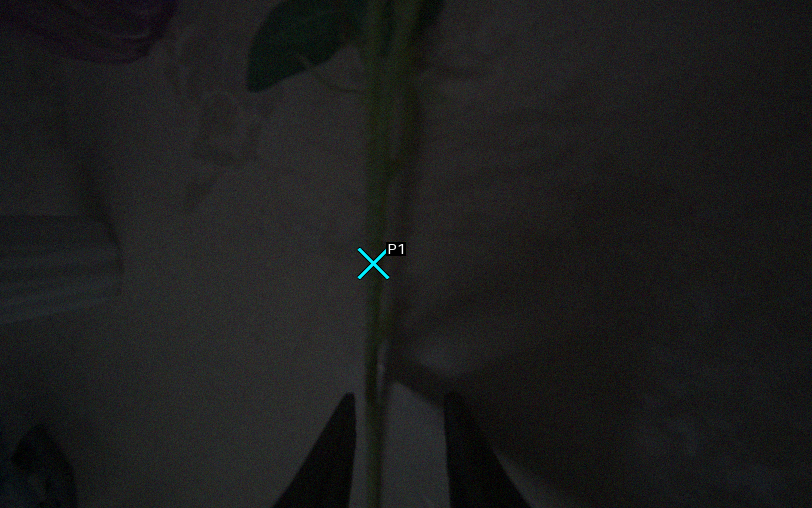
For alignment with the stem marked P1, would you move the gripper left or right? Left.
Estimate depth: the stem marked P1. Roughly 4.1 inches.
